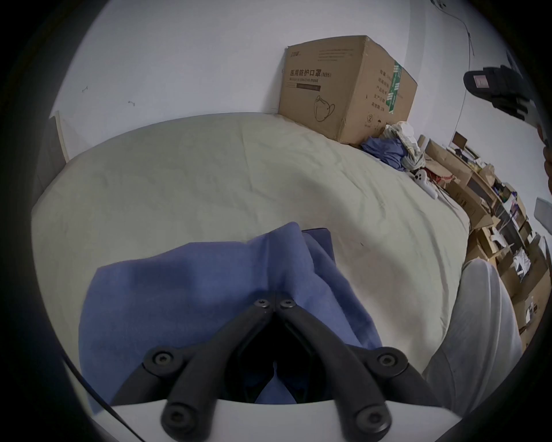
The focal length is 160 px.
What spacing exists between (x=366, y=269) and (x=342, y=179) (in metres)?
0.218

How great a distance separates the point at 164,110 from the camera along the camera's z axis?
0.635 m

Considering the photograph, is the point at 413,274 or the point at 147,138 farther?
the point at 147,138

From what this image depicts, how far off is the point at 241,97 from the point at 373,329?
113.7cm

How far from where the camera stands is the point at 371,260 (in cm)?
18.4

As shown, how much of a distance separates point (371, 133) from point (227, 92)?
0.824 m

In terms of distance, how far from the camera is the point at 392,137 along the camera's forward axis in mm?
530

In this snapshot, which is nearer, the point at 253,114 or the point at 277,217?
the point at 277,217

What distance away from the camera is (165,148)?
355 millimetres

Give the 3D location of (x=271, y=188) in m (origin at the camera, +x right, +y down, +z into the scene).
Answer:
(-0.008, -0.055, 0.263)

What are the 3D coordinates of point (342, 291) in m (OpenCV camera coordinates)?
(0.060, 0.063, 0.131)

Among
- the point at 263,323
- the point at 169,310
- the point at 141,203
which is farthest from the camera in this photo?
the point at 141,203

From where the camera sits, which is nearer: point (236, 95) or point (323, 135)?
point (323, 135)

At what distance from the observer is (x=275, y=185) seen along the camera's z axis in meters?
0.271

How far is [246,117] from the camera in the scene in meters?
0.709

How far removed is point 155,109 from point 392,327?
1.198 meters

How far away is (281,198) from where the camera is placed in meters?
0.245

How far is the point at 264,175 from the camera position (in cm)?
28.9

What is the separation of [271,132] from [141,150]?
43.2cm

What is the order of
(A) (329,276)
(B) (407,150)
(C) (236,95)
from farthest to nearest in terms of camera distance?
(C) (236,95) → (B) (407,150) → (A) (329,276)

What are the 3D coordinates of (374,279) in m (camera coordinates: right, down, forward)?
(0.117, 0.068, 0.164)

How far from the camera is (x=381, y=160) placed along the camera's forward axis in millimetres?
525

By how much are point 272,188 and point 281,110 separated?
92.4 cm
